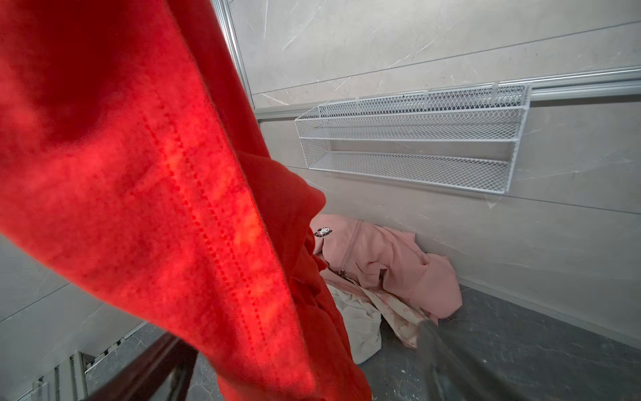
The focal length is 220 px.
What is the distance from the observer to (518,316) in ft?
1.549

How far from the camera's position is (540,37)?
0.341 m

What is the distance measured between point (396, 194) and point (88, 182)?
24.90 inches

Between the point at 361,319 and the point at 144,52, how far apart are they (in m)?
0.532

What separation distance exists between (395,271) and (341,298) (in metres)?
0.148

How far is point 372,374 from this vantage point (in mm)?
435

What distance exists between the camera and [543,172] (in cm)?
40.3

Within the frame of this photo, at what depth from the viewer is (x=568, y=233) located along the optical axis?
1.368 feet

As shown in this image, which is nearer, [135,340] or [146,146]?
[146,146]

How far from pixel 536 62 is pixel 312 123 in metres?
0.431

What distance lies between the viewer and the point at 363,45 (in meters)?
0.503

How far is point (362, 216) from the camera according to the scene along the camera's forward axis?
725 mm

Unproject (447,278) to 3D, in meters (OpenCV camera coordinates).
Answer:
(0.323, 0.169, 0.511)

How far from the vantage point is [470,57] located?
400 millimetres

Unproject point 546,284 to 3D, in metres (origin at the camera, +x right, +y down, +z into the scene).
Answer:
(0.509, 0.166, 0.475)

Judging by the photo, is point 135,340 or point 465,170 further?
point 135,340

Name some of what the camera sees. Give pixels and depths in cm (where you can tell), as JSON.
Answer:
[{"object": "red fabric", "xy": [194, 208]}, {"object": "cream garment", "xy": [399, 308], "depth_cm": 48.3}, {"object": "pink garment", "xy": [388, 260], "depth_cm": 56.1}, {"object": "black-and-white badge", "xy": [323, 232], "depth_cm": 62.5}]

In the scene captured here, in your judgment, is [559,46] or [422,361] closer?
[422,361]
